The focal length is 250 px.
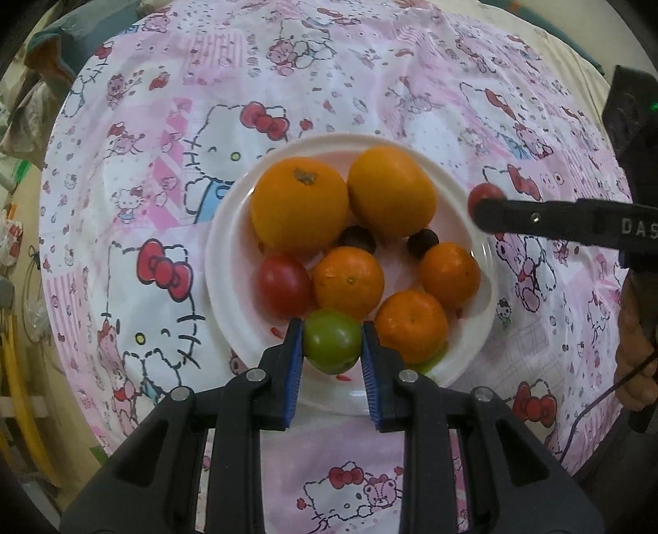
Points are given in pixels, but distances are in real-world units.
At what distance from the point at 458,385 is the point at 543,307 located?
11.3 cm

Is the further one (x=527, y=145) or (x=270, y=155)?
(x=527, y=145)

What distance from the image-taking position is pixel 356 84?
0.715 feet

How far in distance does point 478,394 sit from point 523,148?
0.315 meters

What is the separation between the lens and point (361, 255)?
0.142m

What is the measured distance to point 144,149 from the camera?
164 mm

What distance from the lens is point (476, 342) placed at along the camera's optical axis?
13.8 centimetres

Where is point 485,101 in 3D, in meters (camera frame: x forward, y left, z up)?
(0.241, -0.208, 0.218)

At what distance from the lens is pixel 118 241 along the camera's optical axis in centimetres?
12.8

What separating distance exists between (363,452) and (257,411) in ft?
0.364

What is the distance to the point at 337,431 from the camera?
134 mm

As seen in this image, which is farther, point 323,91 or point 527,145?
point 527,145

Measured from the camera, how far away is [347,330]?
10.9 centimetres

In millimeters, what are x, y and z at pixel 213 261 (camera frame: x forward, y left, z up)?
(139, 70, 1)

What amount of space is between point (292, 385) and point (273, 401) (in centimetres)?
1.2

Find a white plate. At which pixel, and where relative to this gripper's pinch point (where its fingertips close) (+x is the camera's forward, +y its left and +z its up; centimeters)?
(230, 262), offset (1.5, 6.1, 3.5)

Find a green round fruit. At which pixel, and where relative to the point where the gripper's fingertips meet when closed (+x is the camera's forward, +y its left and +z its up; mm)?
(332, 341), offset (-26, -1, 2)

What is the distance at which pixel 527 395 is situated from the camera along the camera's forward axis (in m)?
0.143

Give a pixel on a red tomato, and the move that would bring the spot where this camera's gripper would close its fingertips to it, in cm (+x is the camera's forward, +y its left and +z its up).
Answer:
[283, 286], offset (0.9, 2.6, 2.2)

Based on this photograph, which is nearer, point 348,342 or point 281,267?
point 348,342
